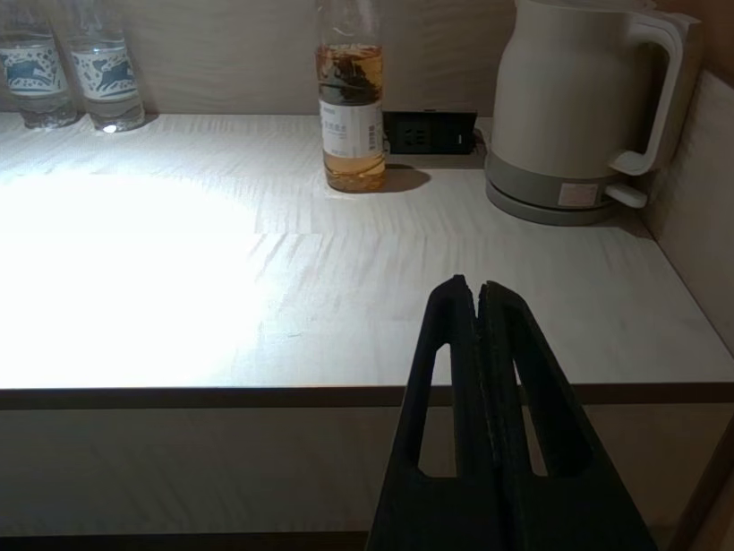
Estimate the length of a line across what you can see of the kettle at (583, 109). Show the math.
Real size ≈ 16.7 cm
Edges: (496, 97), (682, 124)
Size in pixels = √((682 − 496)² + (124 − 97)²) = 188 px
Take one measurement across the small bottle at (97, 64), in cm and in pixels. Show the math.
Real size ≈ 6.3 cm
Edges: (75, 70), (129, 56)
Size in pixels = √((129 − 75)² + (70 − 56)²) = 56 px
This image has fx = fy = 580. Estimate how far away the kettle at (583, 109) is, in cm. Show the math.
Depth = focal length × real size / size in pixels = 580 × 16.7 / 188 = 51.5 cm
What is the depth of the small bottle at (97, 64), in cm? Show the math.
Depth = focal length × real size / size in pixels = 580 × 6.3 / 56 = 65.2 cm
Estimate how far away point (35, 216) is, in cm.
54.0
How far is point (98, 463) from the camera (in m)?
0.408
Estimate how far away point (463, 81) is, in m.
0.757
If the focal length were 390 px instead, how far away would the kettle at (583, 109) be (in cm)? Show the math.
Depth = focal length × real size / size in pixels = 390 × 16.7 / 188 = 34.6 cm
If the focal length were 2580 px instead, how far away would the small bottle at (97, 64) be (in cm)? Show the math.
Depth = focal length × real size / size in pixels = 2580 × 6.3 / 56 = 290.2 cm
